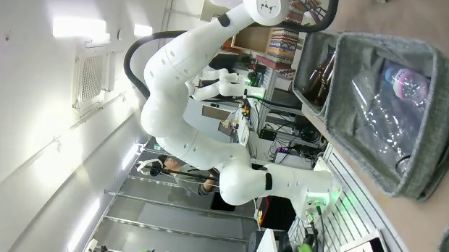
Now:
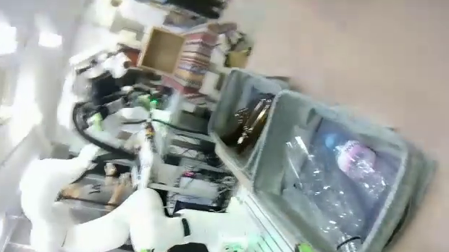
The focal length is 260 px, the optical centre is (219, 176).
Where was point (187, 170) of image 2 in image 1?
[281, 145]
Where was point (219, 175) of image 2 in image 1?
[313, 151]
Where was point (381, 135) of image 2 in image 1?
[415, 49]
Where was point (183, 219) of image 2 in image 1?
[268, 174]
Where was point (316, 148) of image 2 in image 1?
[381, 87]
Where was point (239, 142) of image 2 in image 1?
[318, 95]
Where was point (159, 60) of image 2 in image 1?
[252, 40]
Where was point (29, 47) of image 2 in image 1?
[122, 37]
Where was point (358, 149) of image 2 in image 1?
[407, 74]
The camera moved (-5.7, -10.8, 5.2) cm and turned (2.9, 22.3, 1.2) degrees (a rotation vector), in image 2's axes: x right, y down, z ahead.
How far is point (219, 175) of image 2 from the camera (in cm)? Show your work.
Same point in image 1: (313, 151)
Lens distortion: too large to triangulate
Estimated depth ≈ 243.0 cm
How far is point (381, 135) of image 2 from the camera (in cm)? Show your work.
Same point in image 1: (415, 49)
Lens distortion: too large to triangulate
Estimated depth ≈ 27.5 cm
